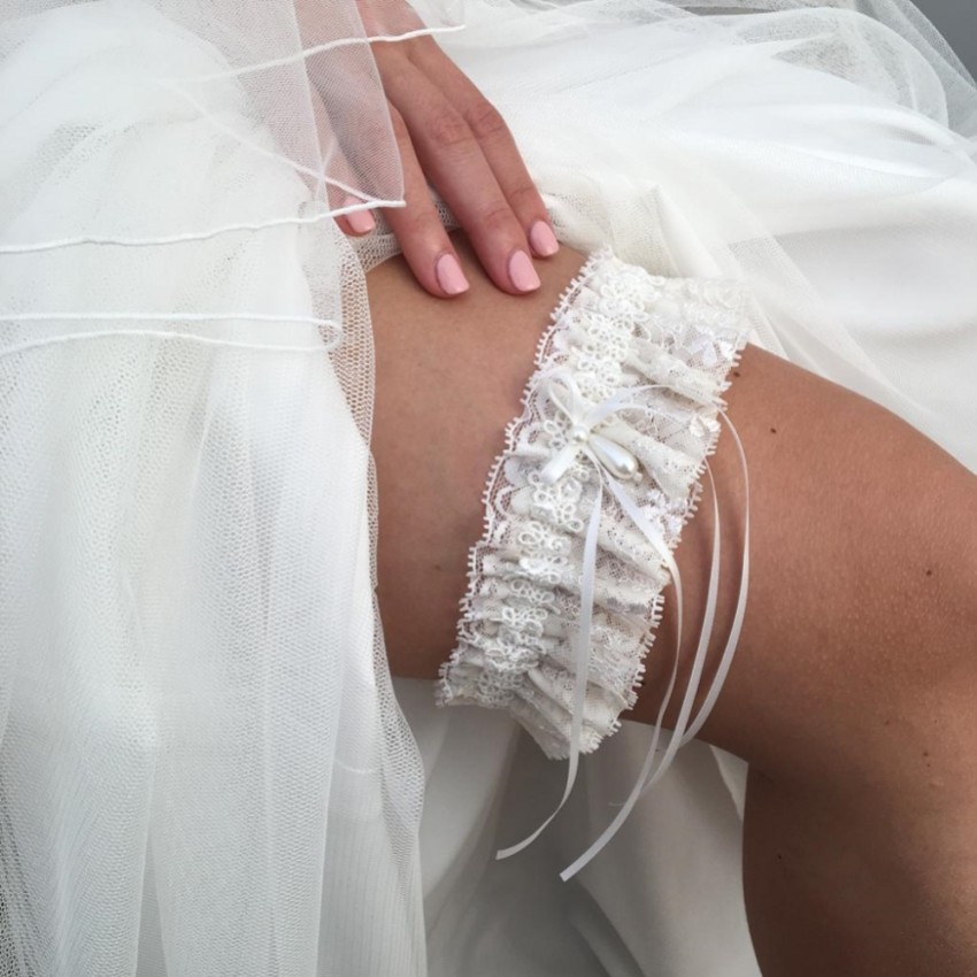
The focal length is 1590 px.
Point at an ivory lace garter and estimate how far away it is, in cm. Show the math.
Location: (598, 512)
Opposite edges: (510, 852), (658, 277)
Size in the image = sqrt((658 - 510)^2 + (852 - 277)^2) = 594 px
Actual size: about 20.6 cm
Depth = focal length * actual size / size in the image = 1590 * 20.6 / 594 = 55.1 cm
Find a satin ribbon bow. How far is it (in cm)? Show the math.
Location: (613, 477)
Opposite edges: (616, 832), (620, 394)
Size in the image = sqrt((620 - 616)^2 + (832 - 394)^2) = 438 px
Actual size: about 15.1 cm
Depth = focal length * actual size / size in the image = 1590 * 15.1 / 438 = 54.8 cm
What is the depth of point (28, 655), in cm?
50.6
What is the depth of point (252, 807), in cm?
51.8
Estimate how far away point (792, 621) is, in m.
0.548
